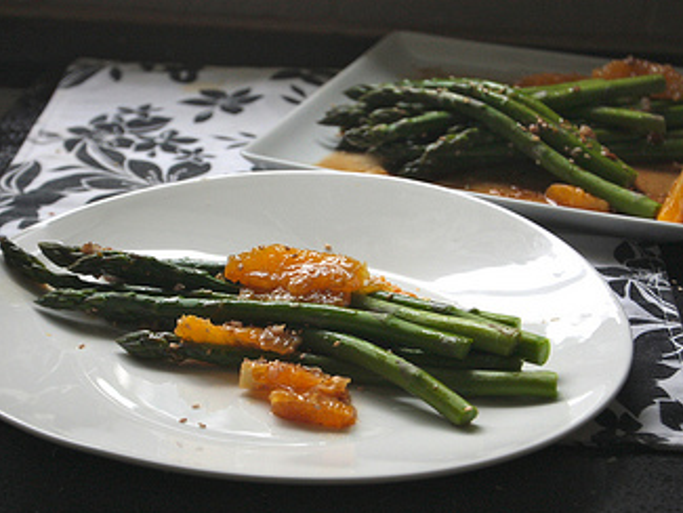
Between the black and white floral placemat and the green asparagus at (261, 316), the object deeper in the scene is the black and white floral placemat.
From the look of it, the white round plate at (234, 423) is 22.8 inches from the camera.
From where the picture was taken, pixel (539, 158) is about 30.8 inches away.
